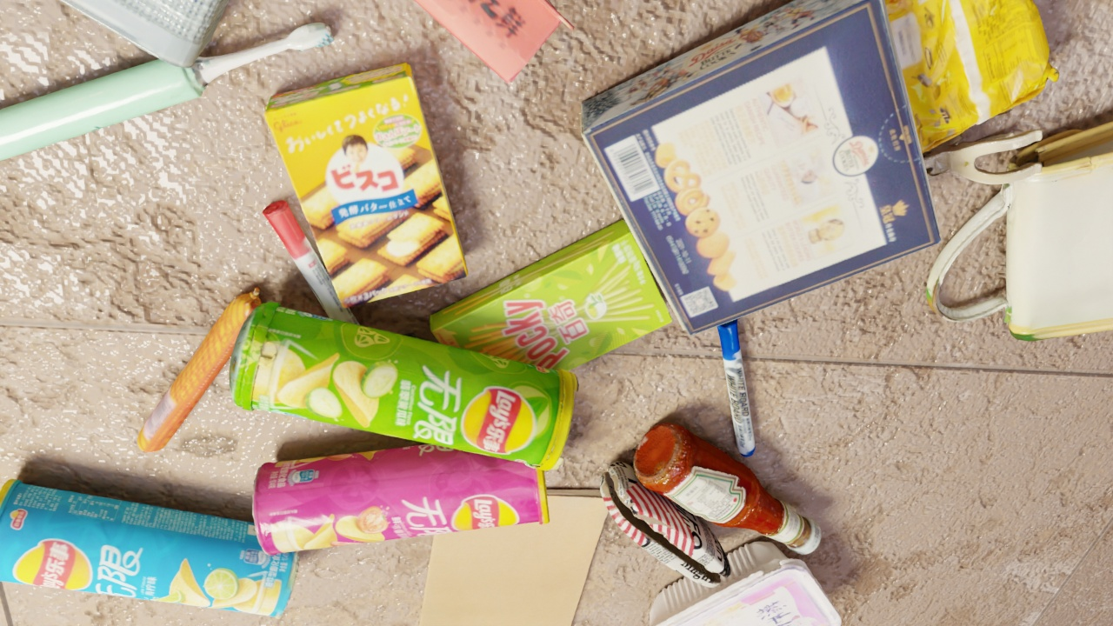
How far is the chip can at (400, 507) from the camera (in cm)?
60.2
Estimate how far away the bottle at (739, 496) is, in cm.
69.1
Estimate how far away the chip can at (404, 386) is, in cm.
53.2
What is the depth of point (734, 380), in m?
0.645
